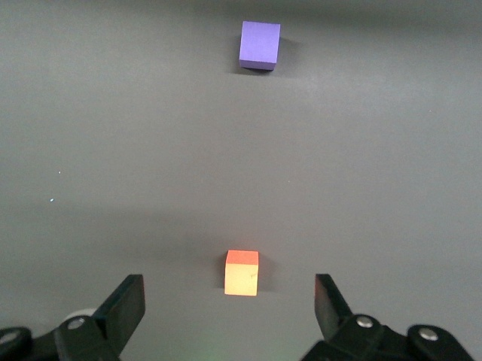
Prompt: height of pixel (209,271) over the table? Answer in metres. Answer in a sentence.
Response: Pixel (209,271) is 0.000 m above the table.

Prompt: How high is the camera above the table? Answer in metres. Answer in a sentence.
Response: The camera is 0.556 m above the table.

